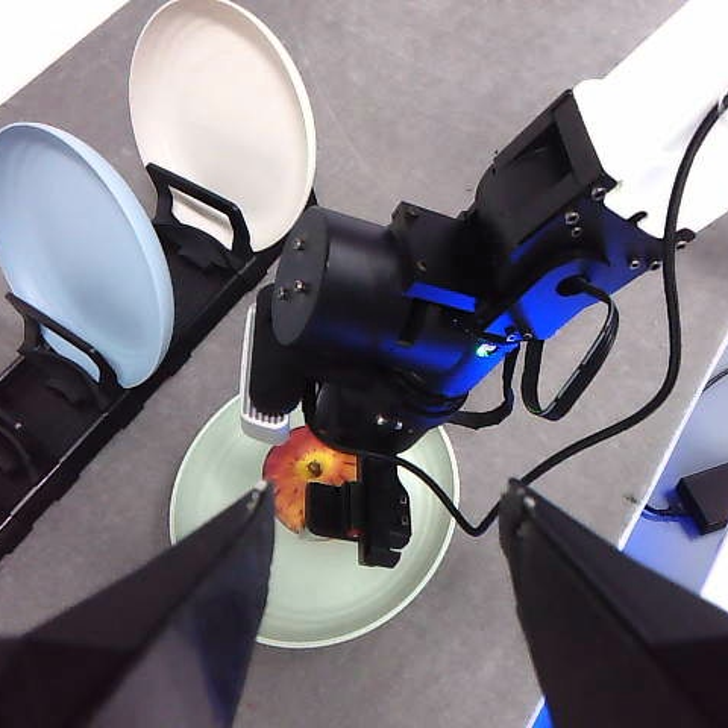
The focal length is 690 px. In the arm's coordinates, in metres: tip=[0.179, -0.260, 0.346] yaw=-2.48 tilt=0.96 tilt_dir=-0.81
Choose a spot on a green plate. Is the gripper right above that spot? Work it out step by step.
Green plate: pixel (219, 486)
Where the gripper would land: (469, 727)
Error right in the picture ~ -0.169 m
Error up in the picture ~ 0.157 m
Picture right, in the arm's axes = (cos(yaw), sin(yaw)) = (cos(-2.48), sin(-2.48)) = (-0.789, -0.614)
Picture up, in the arm's axes = (-sin(yaw), cos(yaw)) = (0.614, -0.789)
Move = error right * picture right + error up * picture up = -0.169 * (-0.789, -0.614) + 0.157 * (0.614, -0.789) = (0.230, -0.020) m
Target = tip + move = (0.179, -0.260) + (0.230, -0.020) = (0.409, -0.280) m
Length of the move = sqrt(0.230**2 + (-0.020)**2) = 0.231 m
Lined up (within 0.02 m)? 0.231 >= 0.02, so no
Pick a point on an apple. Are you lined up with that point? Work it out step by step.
Apple: pixel (294, 463)
Where the gripper would land: (469, 727)
Error right in the picture ~ -0.103 m
Error up in the picture ~ 0.152 m
Picture right, in the arm's axes = (cos(yaw), sin(yaw)) = (cos(-2.48), sin(-2.48)) = (-0.789, -0.614)
Picture up, in the arm's axes = (-sin(yaw), cos(yaw)) = (0.614, -0.789)
Move = error right * picture right + error up * picture up = -0.103 * (-0.789, -0.614) + 0.152 * (0.614, -0.789) = (0.175, -0.057) m
Target = tip + move = (0.179, -0.260) + (0.175, -0.057) = (0.354, -0.317) m
Length of the move = sqrt(0.175**2 + (-0.057)**2) = 0.184 m
Lined up (within 0.02 m)? 0.184 >= 0.02, so no
